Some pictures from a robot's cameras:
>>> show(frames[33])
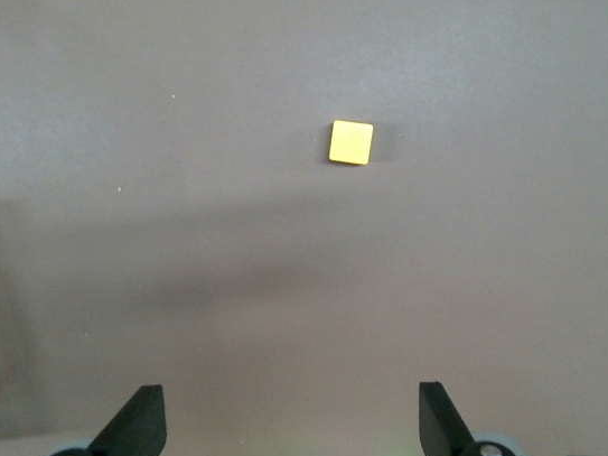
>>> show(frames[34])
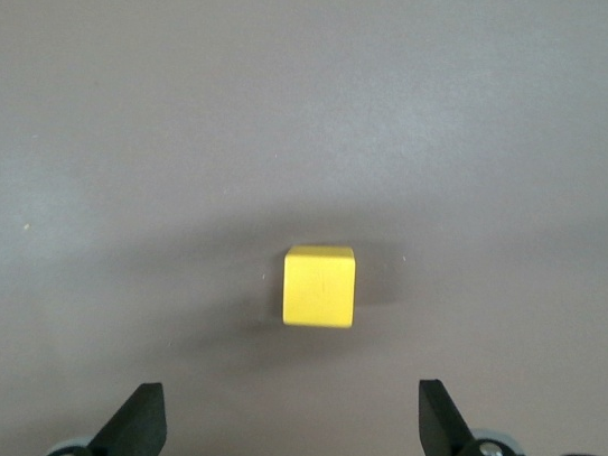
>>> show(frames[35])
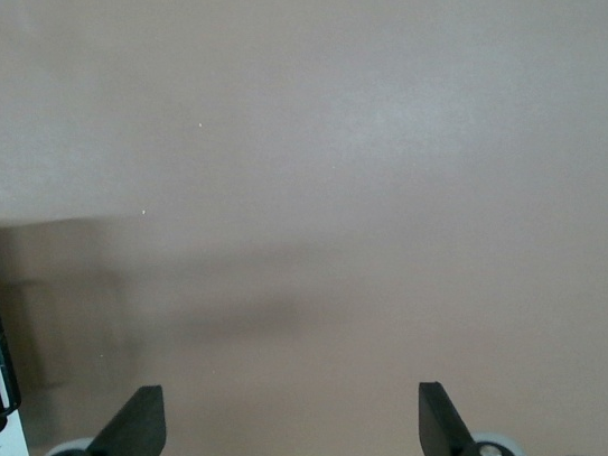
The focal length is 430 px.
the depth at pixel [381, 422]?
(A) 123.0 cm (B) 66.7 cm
(B) 66.7 cm
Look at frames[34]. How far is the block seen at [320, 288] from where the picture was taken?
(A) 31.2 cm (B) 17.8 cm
(A) 31.2 cm
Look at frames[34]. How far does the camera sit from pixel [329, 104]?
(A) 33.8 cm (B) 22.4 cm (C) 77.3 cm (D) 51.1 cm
(A) 33.8 cm
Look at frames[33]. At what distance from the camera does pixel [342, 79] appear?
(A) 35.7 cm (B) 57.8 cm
(B) 57.8 cm
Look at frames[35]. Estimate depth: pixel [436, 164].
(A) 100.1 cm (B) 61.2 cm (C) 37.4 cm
(B) 61.2 cm
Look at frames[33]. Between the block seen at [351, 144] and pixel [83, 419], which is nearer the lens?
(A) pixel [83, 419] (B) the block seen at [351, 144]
(B) the block seen at [351, 144]
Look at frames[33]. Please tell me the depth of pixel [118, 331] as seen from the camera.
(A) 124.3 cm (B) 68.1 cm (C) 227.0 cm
(B) 68.1 cm
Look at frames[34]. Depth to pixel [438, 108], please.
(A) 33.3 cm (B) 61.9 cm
(A) 33.3 cm
